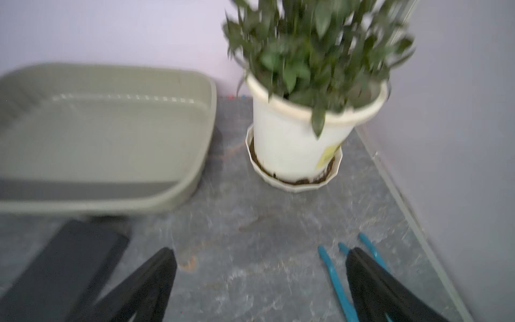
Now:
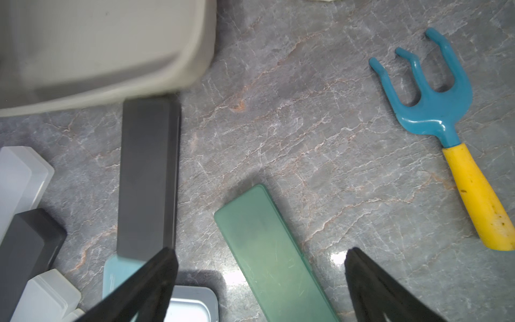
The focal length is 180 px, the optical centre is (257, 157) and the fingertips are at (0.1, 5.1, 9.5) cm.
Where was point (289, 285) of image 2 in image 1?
out of view
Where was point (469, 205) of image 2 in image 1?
out of view
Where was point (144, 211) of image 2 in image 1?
out of view
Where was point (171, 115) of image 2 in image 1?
[107, 258]
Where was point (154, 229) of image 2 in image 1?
out of view
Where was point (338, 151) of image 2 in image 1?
out of view
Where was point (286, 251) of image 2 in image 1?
out of view
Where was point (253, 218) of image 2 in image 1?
out of view
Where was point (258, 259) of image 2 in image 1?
out of view
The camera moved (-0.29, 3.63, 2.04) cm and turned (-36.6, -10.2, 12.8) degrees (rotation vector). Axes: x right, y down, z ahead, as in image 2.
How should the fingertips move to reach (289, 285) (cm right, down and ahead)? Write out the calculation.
In image 1: out of view, so can't triangulate
Depth ~ 19.8 cm
Right of the camera ~ 3.4 cm
Down from the camera ~ 13.1 cm
From the fingertips = (right, down, depth) - fingertips = (3.4, 13.1, 19.8) - (0.1, 5.1, 9.5) = (3.3, 8.0, 10.3) cm
If I closed now, would that point be between the fingertips? no
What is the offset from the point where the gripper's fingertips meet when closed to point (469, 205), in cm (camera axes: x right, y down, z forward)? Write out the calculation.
In image 1: out of view, so can't triangulate
Depth ~ 18.2 cm
Right of the camera ~ 21.4 cm
Down from the camera ~ 4.5 cm
From the fingertips = (right, down, depth) - fingertips = (21.4, 4.5, 18.2) - (0.1, 5.1, 9.5) = (21.3, -0.6, 8.7) cm
If I closed now, would that point be between the fingertips? no
